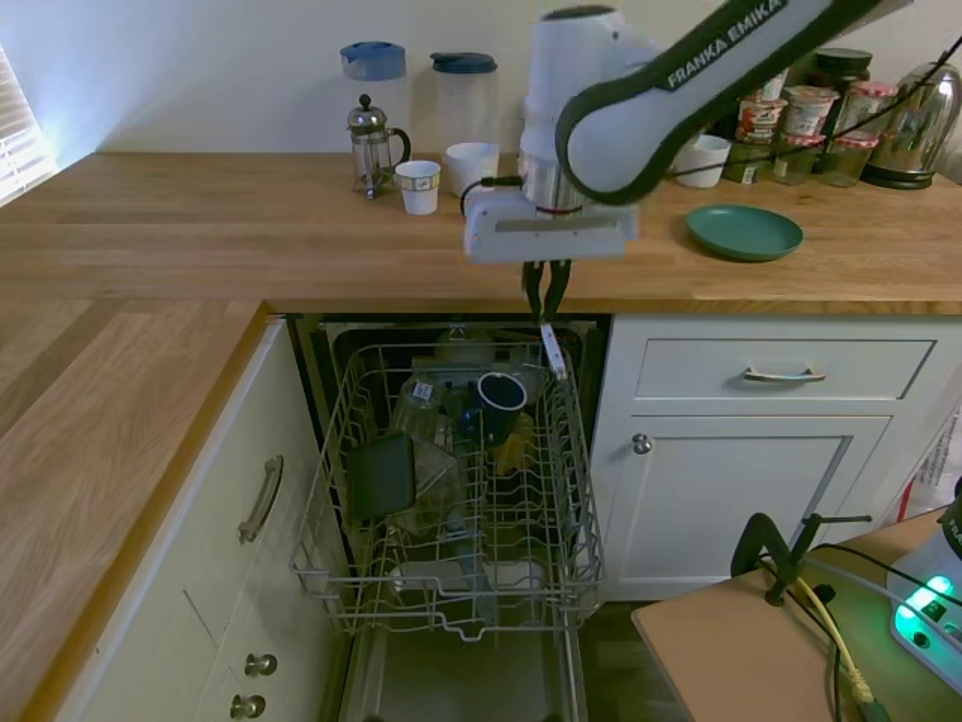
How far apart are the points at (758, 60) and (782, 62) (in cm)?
1.5
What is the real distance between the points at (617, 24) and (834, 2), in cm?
20.1
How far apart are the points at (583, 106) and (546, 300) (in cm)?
30.5
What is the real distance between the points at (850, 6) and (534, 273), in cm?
39.6
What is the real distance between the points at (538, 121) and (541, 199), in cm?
7.9
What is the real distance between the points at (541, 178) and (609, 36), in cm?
14.1
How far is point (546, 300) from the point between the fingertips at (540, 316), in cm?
2.8
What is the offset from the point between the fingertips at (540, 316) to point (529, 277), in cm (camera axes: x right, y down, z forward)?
-1.8, -4.3, -5.6
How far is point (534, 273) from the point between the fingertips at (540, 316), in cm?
7.7
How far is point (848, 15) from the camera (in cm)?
38.3
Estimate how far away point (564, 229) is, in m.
0.675
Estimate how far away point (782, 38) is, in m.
0.399
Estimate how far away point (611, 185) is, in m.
0.491
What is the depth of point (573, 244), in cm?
68.9
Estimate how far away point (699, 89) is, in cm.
43.3
